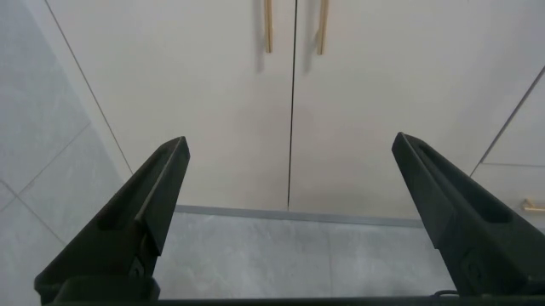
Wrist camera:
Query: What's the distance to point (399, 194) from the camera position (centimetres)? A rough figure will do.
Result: Depth: 62 centimetres.
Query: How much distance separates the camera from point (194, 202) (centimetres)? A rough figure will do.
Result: 71 centimetres or so.
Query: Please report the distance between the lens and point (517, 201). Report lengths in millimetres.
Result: Somewhere near 603 millimetres.
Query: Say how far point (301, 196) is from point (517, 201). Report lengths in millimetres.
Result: They're about 480 millimetres apart.
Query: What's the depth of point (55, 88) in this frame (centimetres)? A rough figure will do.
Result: Looks like 47 centimetres.
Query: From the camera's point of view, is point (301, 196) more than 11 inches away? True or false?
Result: true
